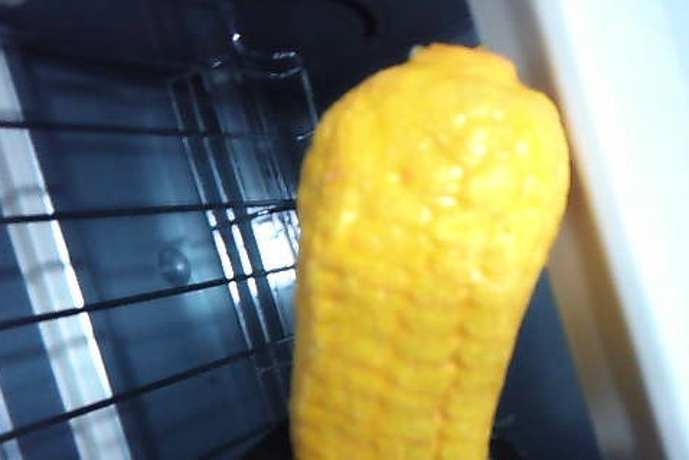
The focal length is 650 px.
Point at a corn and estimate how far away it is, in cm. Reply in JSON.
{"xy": [415, 355], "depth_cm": 8.7}
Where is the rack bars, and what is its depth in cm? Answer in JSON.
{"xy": [74, 310], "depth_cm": 21.8}
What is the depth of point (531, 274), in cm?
8.8
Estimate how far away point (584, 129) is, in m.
0.104
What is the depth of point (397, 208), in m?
0.082
